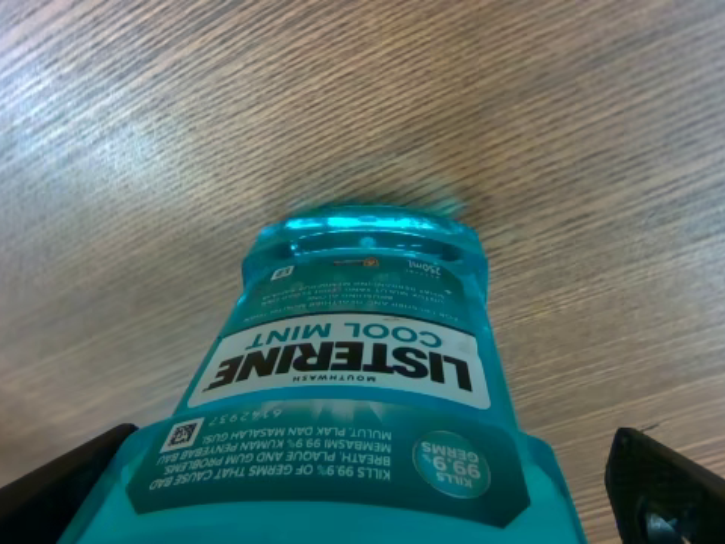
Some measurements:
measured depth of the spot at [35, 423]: 23.0 cm.
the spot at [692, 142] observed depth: 15.5 cm.
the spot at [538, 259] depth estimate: 17.7 cm.
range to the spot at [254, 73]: 15.6 cm.
